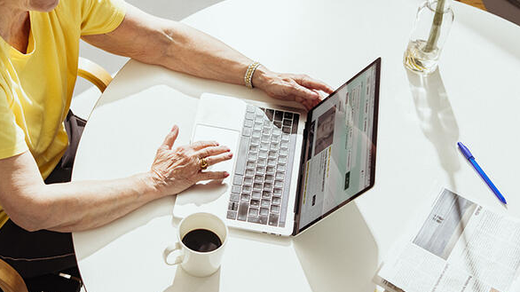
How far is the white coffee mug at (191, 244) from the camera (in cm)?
111.6
